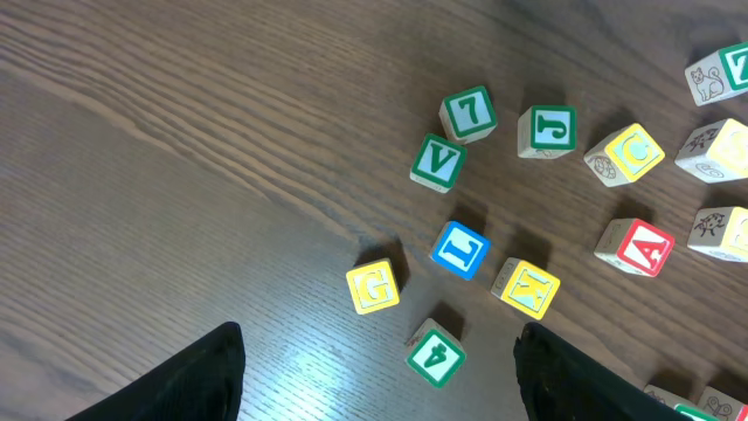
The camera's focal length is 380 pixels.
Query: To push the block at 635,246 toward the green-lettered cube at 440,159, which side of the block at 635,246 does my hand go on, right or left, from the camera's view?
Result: right
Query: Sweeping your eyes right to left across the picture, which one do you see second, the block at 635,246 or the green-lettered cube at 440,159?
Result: the green-lettered cube
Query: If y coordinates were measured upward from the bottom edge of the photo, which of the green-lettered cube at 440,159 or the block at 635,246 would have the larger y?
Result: the green-lettered cube
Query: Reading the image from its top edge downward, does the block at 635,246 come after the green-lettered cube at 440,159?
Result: yes
